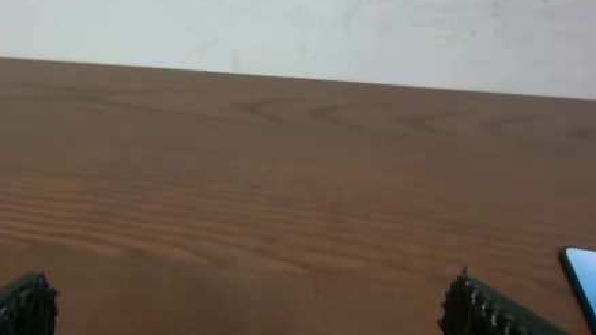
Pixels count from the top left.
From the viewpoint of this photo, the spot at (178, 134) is 46 cm away.
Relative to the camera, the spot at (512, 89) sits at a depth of 63 cm.
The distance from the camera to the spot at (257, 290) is 31 cm.
